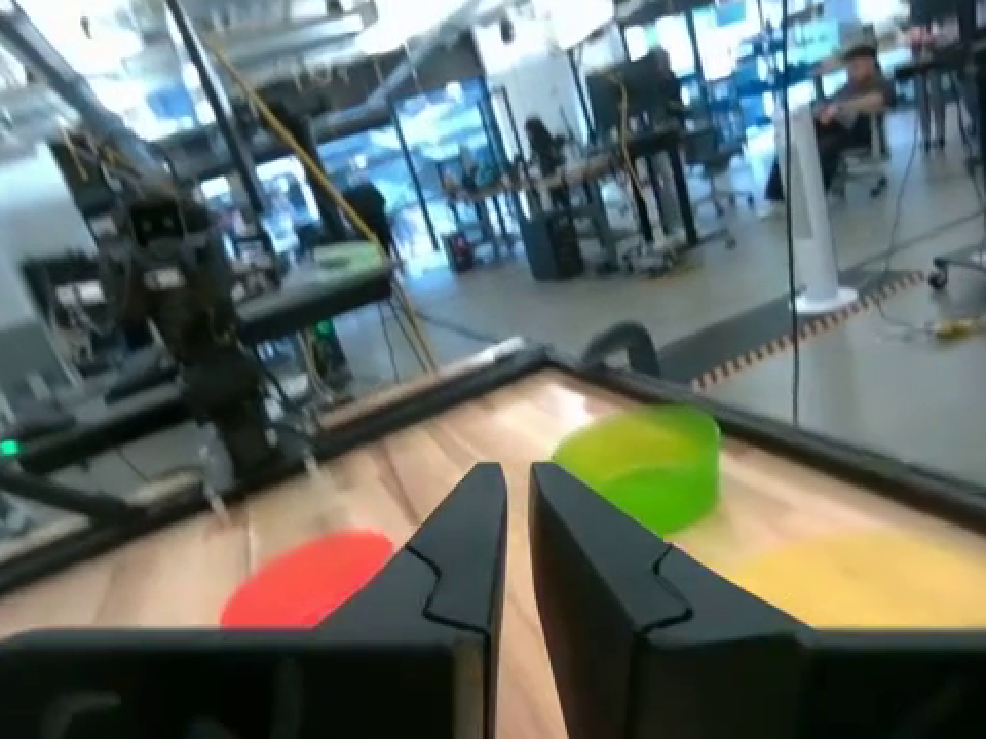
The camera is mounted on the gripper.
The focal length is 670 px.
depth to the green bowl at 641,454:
51.8 cm
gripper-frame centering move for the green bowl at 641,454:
right by 12.8 cm, then down by 18.4 cm
